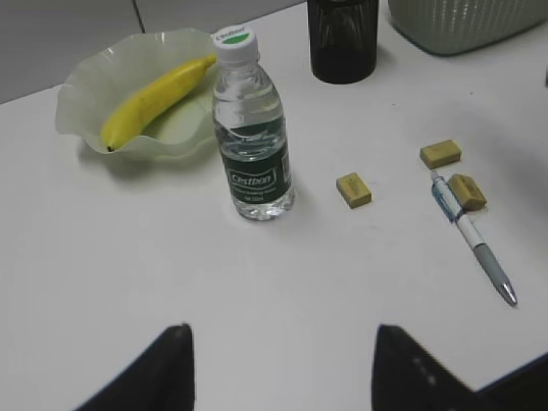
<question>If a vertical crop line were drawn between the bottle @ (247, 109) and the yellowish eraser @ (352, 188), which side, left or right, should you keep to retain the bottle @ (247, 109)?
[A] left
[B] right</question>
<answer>A</answer>
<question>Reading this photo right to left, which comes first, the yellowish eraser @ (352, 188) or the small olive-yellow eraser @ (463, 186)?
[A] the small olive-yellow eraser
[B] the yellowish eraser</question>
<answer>A</answer>
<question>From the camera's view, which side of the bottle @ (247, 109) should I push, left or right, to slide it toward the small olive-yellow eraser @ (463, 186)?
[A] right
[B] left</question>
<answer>B</answer>
